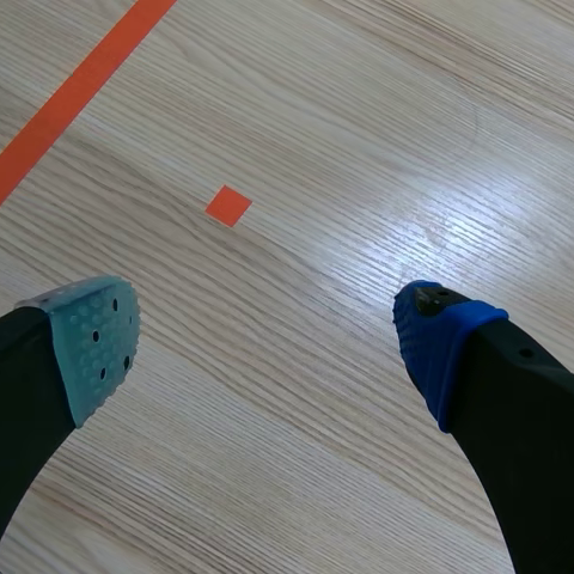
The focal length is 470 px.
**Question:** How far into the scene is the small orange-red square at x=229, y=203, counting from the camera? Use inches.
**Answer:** I'd say 10.8 in.

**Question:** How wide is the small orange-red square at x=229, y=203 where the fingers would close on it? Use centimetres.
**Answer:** About 1.8 cm.

